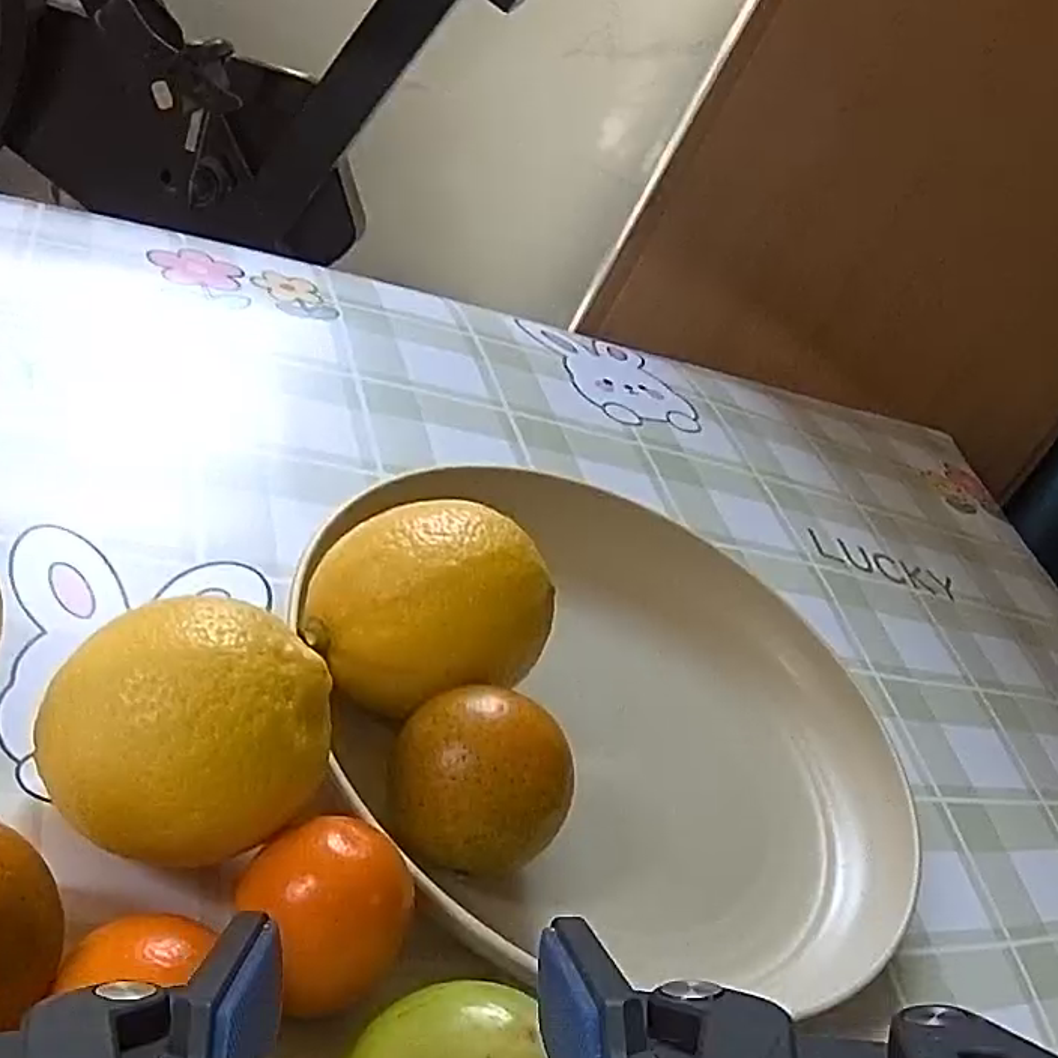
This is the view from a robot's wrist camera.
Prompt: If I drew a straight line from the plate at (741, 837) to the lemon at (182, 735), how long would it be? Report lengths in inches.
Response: 7.1 in

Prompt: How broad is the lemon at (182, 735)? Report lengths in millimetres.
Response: 58 mm

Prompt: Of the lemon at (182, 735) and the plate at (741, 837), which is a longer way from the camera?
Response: the plate

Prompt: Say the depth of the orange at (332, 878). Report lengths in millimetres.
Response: 213 mm

